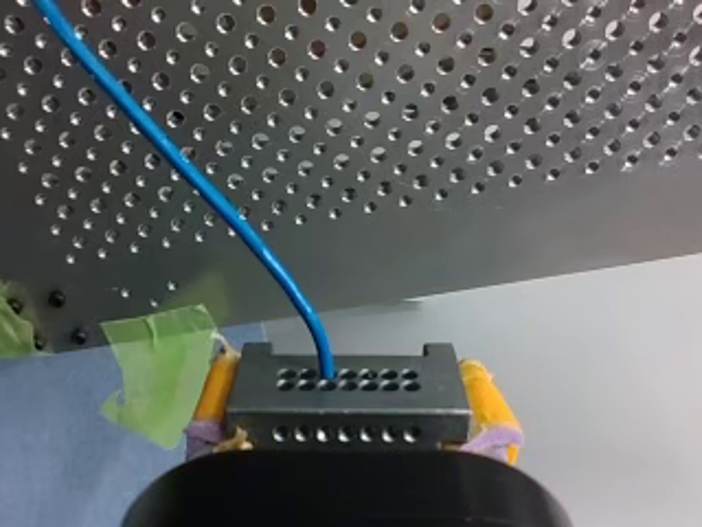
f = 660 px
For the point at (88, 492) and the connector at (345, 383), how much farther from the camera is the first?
45.2 cm

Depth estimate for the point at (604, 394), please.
46.7 cm

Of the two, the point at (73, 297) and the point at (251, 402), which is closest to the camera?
the point at (251, 402)

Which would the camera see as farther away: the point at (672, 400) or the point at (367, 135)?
the point at (672, 400)

